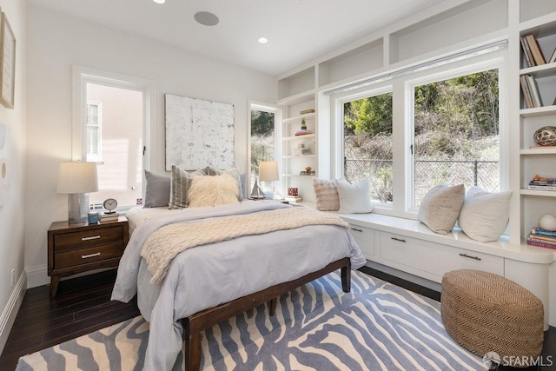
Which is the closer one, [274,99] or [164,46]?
[164,46]

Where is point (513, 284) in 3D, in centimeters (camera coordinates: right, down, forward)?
(158, 66, 180)

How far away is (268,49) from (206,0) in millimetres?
1190

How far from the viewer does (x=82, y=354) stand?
169 centimetres

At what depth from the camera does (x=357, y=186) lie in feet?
11.7

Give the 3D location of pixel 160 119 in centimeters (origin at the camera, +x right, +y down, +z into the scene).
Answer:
(-149, -83, 341)

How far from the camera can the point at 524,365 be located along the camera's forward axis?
159 cm

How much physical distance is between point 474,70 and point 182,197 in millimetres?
3256

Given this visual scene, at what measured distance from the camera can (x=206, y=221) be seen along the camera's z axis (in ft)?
7.18

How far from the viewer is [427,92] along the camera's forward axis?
306 cm

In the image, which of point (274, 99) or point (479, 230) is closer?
point (479, 230)

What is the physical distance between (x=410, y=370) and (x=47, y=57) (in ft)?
13.2

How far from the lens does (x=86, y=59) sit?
290cm

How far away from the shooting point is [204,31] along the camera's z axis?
3113 mm

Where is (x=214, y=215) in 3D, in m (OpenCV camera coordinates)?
(-0.55, 0.26, 2.34)

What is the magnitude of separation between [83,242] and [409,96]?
381cm

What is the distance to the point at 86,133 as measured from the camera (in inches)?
118

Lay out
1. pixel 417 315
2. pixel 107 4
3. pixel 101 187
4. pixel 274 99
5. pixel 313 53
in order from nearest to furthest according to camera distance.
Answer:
pixel 417 315 → pixel 107 4 → pixel 101 187 → pixel 313 53 → pixel 274 99

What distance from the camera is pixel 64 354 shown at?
1678 millimetres

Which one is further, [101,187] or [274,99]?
[274,99]

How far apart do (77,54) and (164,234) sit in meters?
2.41

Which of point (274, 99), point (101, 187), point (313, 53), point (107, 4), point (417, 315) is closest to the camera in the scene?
point (417, 315)

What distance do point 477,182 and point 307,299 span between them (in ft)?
6.77
